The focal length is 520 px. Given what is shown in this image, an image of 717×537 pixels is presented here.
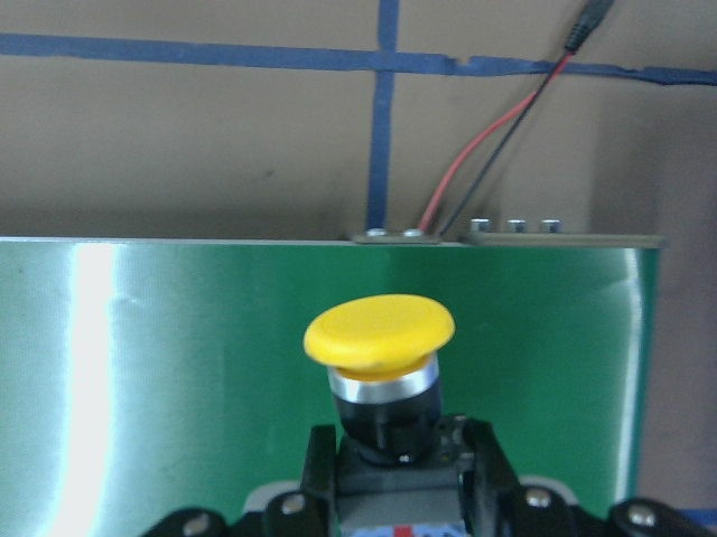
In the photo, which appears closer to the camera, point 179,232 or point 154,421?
point 154,421

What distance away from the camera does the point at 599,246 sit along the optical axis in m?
0.205

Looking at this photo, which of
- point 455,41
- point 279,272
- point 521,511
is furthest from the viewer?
point 455,41

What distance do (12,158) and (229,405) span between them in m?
0.171

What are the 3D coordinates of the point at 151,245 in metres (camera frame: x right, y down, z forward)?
(-0.079, -0.009, 0.197)

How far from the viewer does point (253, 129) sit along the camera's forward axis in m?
0.263

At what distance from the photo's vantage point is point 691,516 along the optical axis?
0.295 metres

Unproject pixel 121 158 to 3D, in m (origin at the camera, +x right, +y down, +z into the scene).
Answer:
(-0.120, -0.055, 0.261)

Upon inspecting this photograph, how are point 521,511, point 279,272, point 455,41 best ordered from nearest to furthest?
1. point 521,511
2. point 279,272
3. point 455,41

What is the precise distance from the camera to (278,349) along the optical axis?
0.205m

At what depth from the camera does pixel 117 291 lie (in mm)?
199

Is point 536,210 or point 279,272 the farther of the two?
point 536,210

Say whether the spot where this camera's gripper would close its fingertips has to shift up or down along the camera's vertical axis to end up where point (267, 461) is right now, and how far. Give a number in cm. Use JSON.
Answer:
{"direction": "down", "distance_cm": 2.0}

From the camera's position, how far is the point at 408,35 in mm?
261

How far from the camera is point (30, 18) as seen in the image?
0.252m

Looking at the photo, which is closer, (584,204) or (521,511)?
(521,511)

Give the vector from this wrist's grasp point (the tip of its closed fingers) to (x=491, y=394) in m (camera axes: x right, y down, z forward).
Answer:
(0.041, -0.007, 0.051)

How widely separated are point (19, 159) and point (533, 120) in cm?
26.0

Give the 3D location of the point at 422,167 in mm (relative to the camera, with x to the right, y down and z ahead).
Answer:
(32, -52, 268)

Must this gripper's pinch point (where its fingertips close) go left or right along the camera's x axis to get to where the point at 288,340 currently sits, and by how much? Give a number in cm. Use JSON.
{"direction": "left", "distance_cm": 4.0}

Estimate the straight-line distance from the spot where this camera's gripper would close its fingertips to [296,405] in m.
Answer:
0.061

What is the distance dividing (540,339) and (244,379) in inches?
4.68

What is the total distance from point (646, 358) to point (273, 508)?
0.171m

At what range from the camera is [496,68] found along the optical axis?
265 millimetres

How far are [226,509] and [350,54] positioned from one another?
216mm

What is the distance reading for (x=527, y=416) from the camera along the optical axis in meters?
0.213

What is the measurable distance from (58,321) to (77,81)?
0.129m
